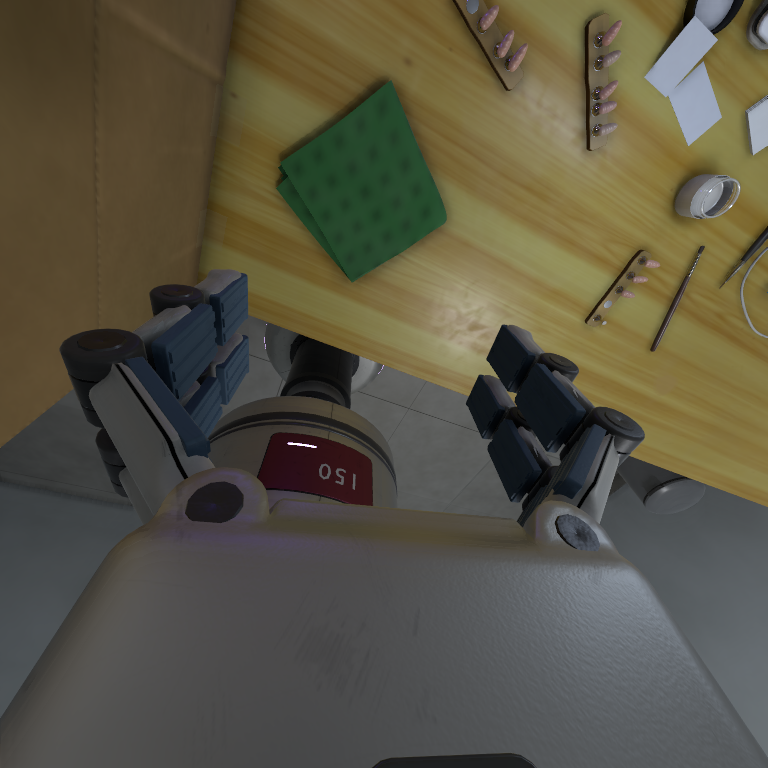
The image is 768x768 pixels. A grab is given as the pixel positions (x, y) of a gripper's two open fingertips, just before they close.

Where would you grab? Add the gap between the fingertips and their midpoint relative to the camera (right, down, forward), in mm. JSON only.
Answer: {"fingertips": [[668, 218], [706, 167]], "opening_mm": 59, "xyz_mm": [388, -243, 413]}

